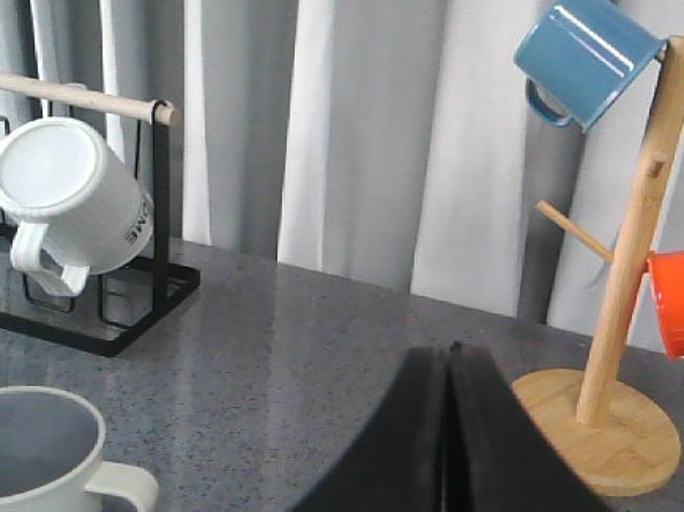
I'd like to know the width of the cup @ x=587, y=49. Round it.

Around 0.09 m across.

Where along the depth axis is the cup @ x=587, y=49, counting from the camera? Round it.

Close to 0.47 m.

